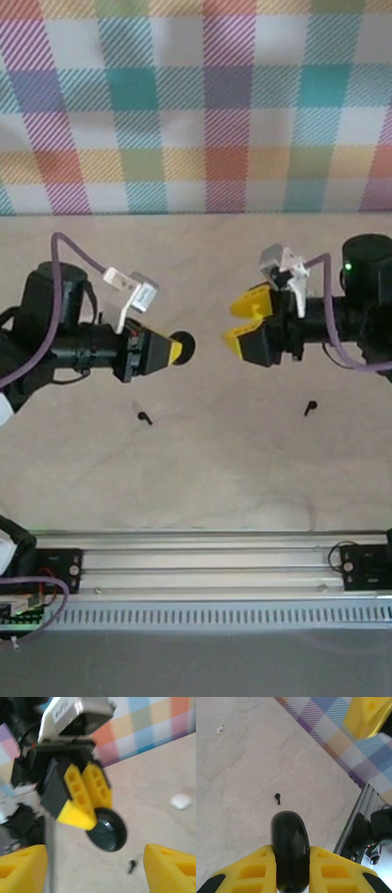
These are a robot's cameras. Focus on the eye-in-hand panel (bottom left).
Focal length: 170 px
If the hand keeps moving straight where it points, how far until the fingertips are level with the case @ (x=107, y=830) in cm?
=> 6.1 cm
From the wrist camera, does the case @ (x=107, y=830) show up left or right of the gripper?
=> Right
